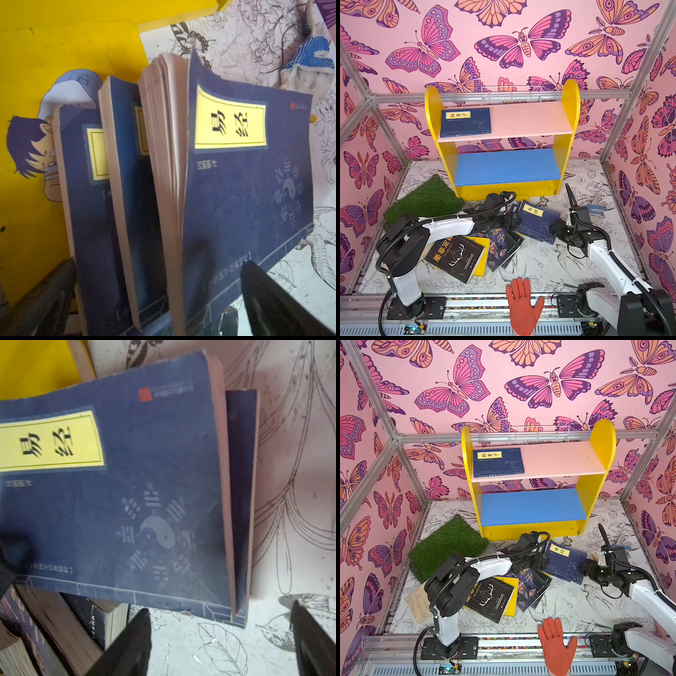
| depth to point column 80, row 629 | 23 cm |
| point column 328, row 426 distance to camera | 10 cm |
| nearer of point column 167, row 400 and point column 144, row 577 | point column 167, row 400 |
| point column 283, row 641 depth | 14 cm |
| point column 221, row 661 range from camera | 17 cm |
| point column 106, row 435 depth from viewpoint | 14 cm |
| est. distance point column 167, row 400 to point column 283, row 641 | 15 cm |
